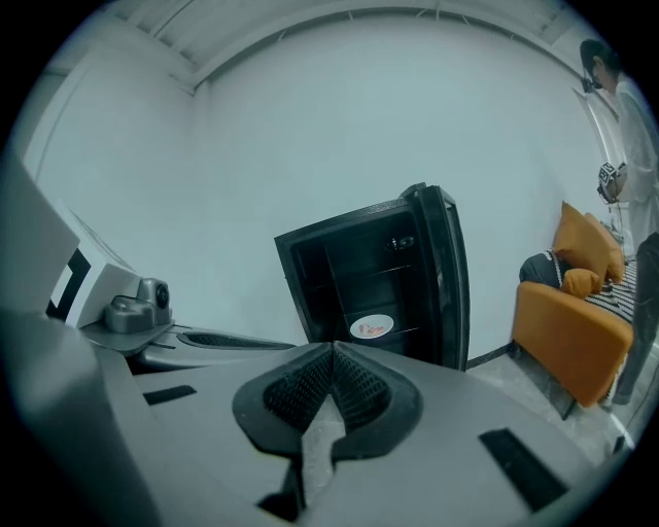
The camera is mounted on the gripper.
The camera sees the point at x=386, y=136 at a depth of 23.0 in.
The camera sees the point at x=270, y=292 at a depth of 32.2 in.
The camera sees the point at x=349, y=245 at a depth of 26.7 in.
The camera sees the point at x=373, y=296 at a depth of 27.7 in.
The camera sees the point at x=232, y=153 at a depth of 27.9 in.
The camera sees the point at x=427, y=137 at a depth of 21.5 in.
